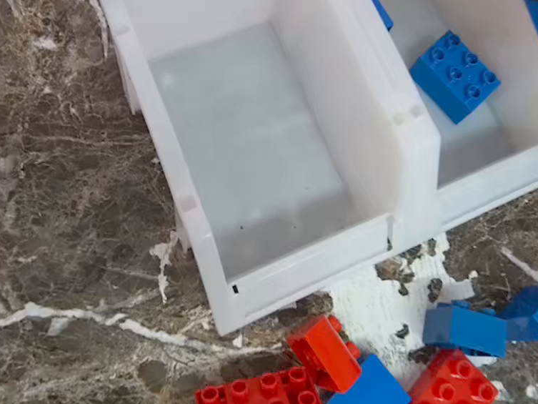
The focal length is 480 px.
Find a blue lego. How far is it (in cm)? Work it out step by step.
Position in the image: (449, 73)
Edges: (428, 49), (480, 105)
Apparent size = sqrt((480 - 428)^2 + (105 - 49)^2) = 76 px
Physical size: about 4.7 cm
Distance = focal length * physical size / apparent size = 480 * 4.7 / 76 = 29.7 cm
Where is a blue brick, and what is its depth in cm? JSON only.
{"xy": [464, 329], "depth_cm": 26.2}
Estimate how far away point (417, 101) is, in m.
0.238
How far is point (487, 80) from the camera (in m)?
0.314
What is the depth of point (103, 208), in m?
0.290
